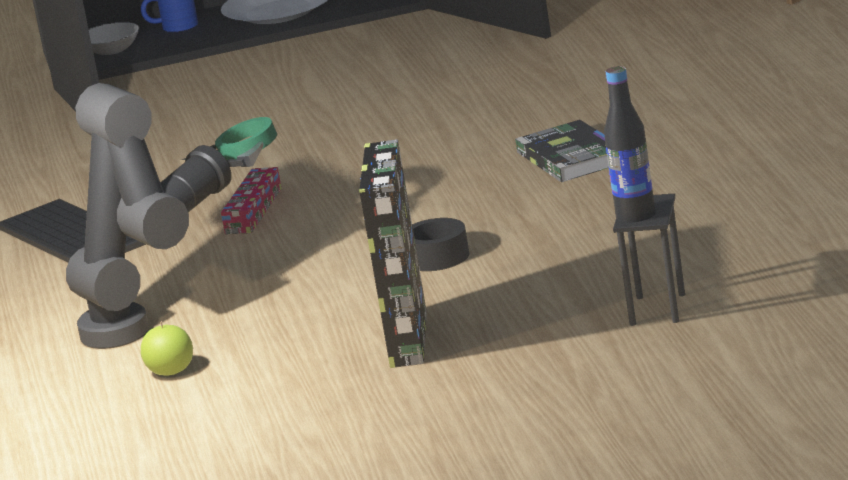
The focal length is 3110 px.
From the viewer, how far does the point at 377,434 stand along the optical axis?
4453mm

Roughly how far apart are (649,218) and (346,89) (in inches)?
52.68

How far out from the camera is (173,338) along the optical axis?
185.72 inches

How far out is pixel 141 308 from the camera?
492.1cm

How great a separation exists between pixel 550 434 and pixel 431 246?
26.08 inches

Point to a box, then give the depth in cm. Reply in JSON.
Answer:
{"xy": [251, 200], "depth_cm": 526.2}

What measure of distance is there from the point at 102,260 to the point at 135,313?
0.111 m

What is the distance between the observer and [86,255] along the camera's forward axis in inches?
191.57

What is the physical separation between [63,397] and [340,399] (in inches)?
17.91

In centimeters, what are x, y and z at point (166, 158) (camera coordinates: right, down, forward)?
(-46.7, -14.8, 563.6)

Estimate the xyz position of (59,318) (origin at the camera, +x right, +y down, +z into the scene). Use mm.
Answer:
(-590, 127, 5025)

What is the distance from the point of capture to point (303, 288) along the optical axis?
4985mm

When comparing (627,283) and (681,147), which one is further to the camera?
(681,147)

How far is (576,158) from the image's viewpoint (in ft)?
17.241

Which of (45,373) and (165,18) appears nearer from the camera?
(45,373)

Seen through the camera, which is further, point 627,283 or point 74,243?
point 74,243

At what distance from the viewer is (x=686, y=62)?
223.81 inches

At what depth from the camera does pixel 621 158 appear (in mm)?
4566
